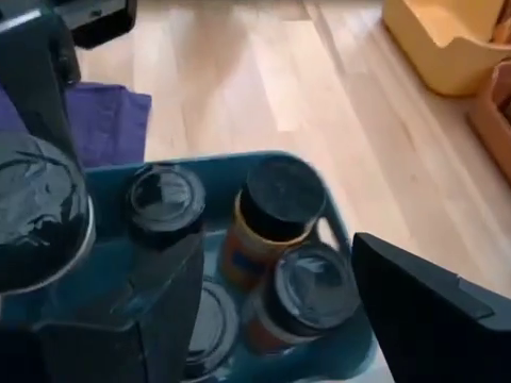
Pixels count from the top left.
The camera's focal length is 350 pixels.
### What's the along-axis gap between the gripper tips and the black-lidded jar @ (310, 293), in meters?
About 0.040m along the axis.

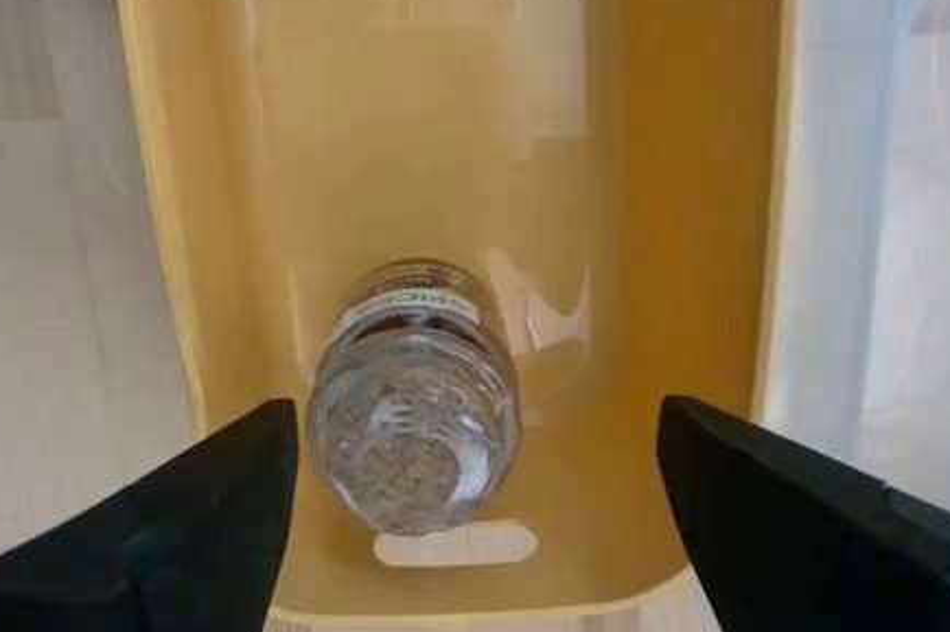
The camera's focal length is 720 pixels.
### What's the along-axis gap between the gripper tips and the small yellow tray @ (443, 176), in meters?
About 0.069m along the axis.

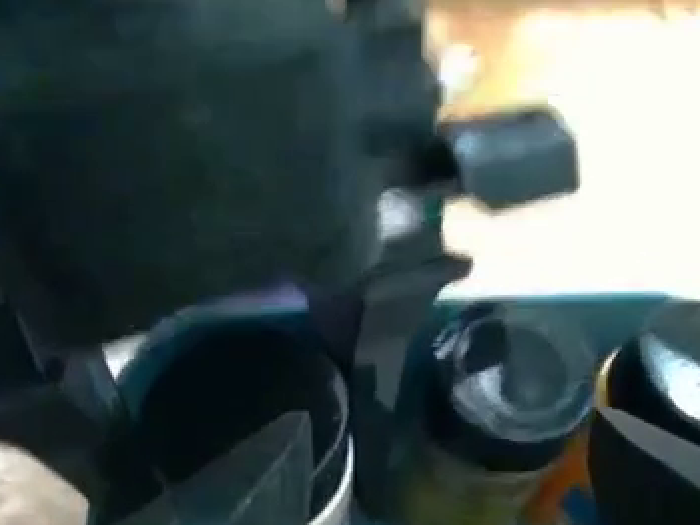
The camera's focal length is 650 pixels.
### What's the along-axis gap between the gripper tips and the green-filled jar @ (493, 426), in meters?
About 0.045m along the axis.

